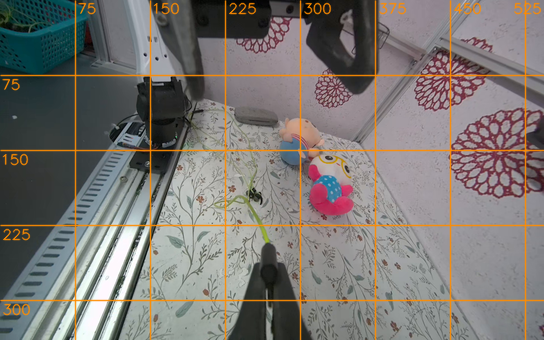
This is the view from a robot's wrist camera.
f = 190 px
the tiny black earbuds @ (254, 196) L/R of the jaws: Left.
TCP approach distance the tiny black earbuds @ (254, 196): 31.8 cm.
